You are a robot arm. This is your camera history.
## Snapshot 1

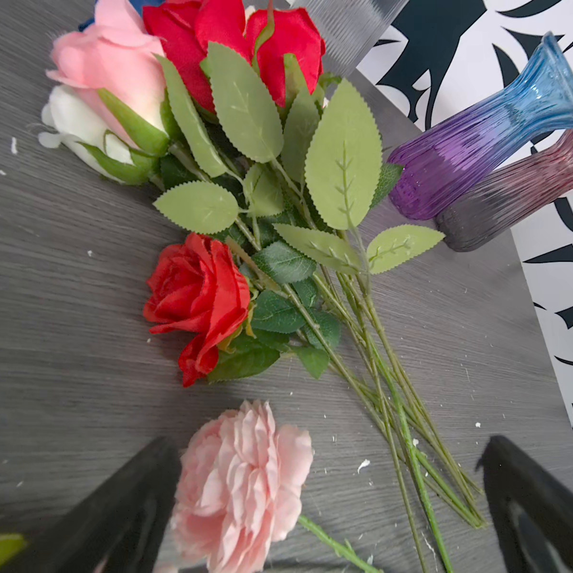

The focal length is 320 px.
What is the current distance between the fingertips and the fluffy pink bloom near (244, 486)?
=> 0.079 metres
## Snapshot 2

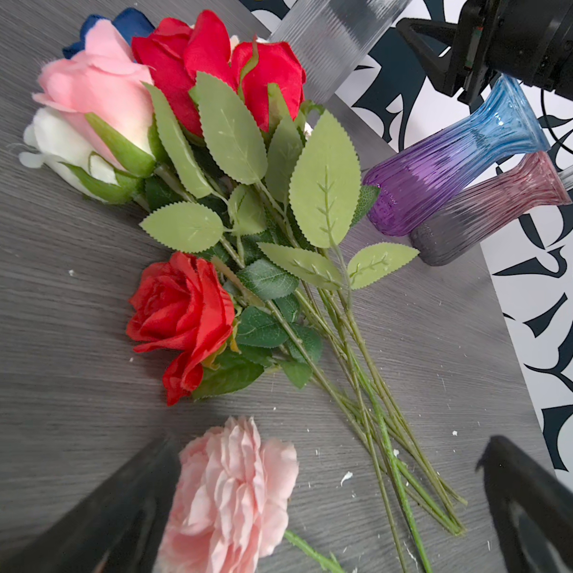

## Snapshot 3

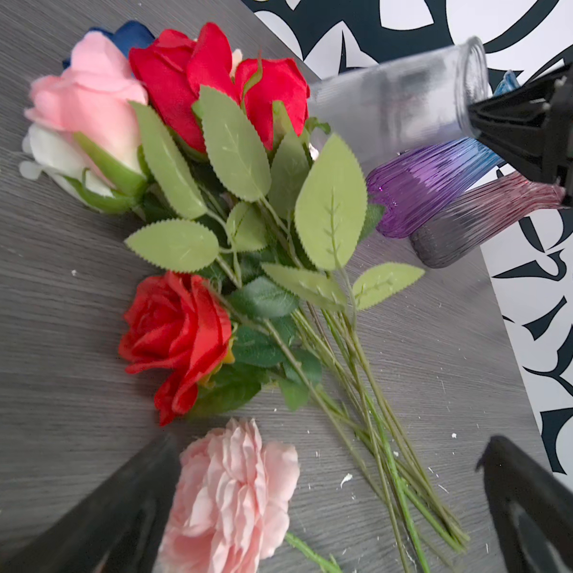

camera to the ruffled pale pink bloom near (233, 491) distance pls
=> 0.154 metres
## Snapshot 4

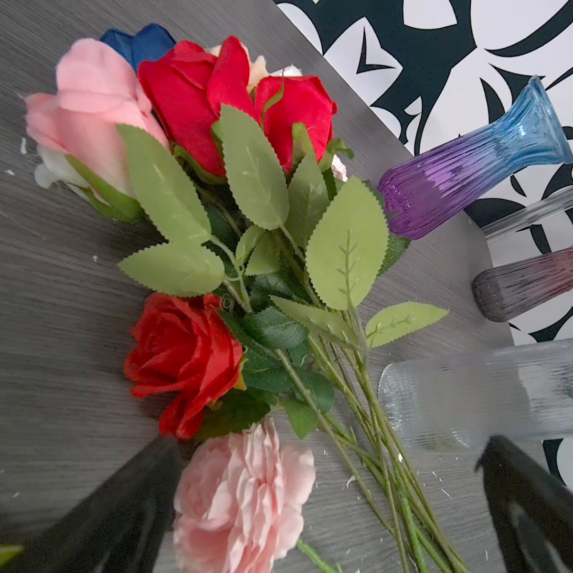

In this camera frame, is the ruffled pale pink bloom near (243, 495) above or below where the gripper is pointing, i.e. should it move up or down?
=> Down
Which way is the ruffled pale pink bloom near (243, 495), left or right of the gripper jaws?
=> Left
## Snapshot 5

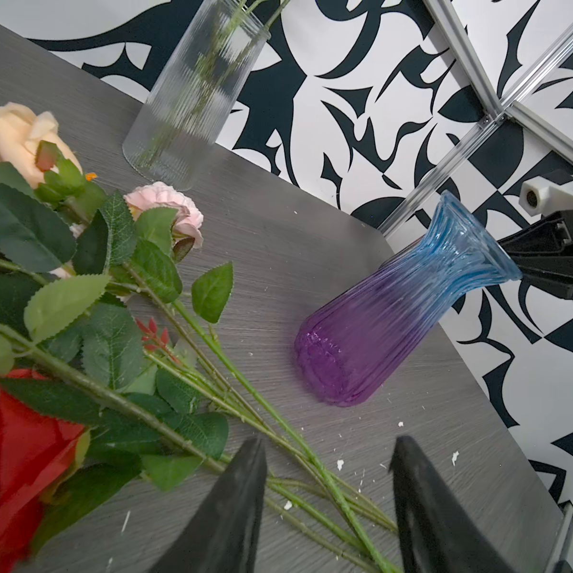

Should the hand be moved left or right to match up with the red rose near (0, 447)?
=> Left
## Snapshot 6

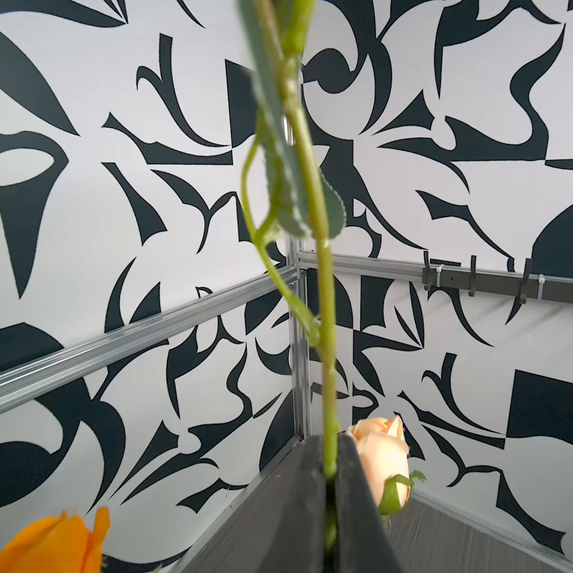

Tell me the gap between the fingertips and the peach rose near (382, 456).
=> 0.146 metres
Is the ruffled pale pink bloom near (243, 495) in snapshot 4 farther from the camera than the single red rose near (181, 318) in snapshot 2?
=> No
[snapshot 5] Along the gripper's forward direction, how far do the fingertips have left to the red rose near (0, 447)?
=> 0.023 metres
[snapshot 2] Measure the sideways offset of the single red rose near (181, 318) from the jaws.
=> 0.076 metres to the left
